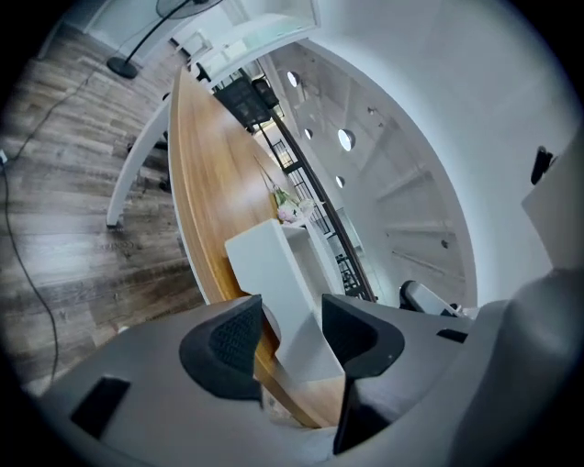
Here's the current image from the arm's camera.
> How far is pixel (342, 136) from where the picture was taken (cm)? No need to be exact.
About 272 cm
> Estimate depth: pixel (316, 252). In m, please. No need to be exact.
About 0.25 m
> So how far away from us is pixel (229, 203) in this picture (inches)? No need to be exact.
About 8 in
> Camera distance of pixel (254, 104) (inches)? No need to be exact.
About 39 in
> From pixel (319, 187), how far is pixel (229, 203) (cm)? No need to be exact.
About 107 cm
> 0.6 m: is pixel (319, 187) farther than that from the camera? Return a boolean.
True
